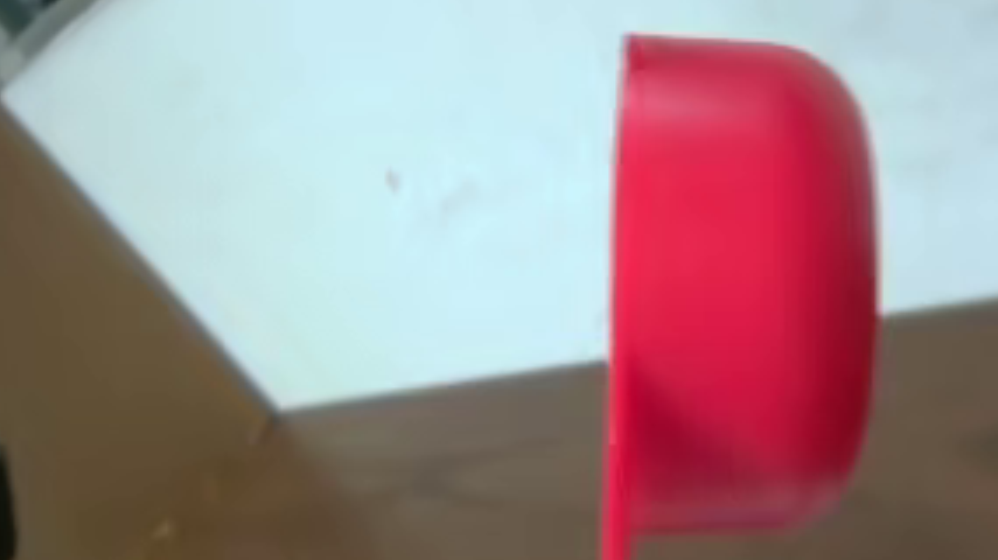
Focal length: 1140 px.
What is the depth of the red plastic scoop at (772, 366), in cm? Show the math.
Physical size ~ 2.4 cm
Edges: (612, 360), (871, 370)
Size in pixels = sqrt((871 - 612)**2 + (370 - 360)**2) = 259 px
Depth = focal length * physical size / size in pixels = 1140 * 2.4 / 259 = 10.6 cm
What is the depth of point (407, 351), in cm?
86.9
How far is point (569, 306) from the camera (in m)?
0.735
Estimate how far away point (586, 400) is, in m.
0.728
